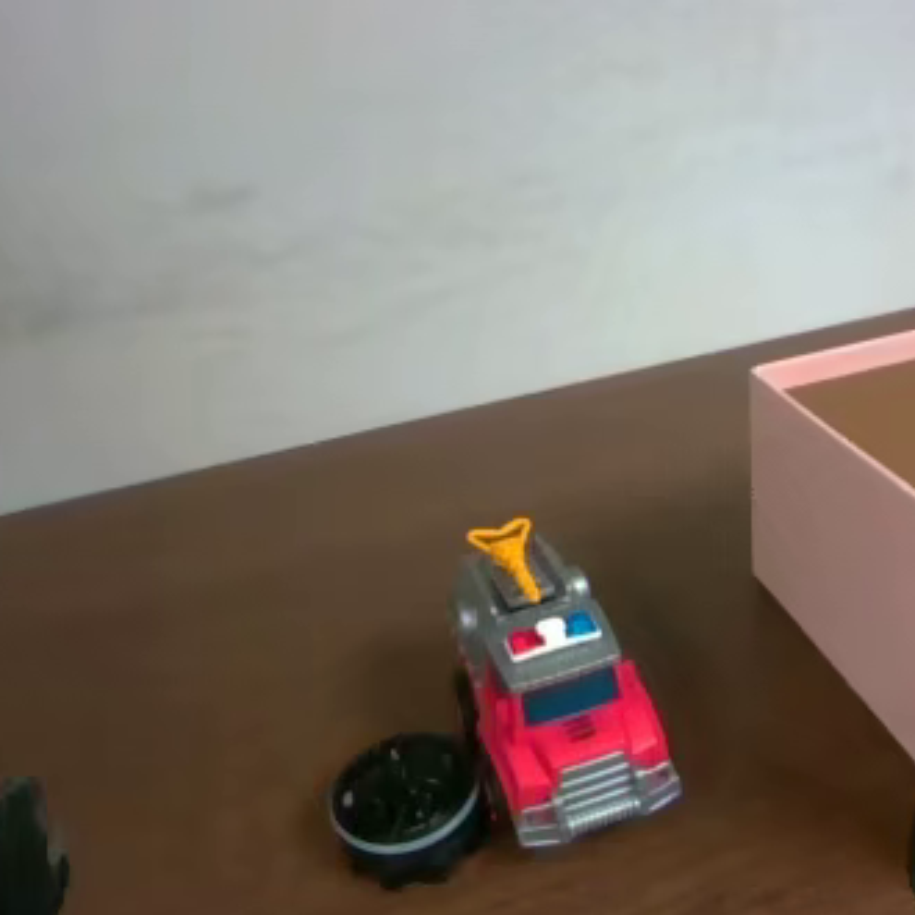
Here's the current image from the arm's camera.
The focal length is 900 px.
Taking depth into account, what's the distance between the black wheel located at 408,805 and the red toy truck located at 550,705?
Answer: about 6.2 centimetres
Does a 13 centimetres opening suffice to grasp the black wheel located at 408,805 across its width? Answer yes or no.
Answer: yes
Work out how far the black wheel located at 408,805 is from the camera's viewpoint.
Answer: about 30.3 centimetres
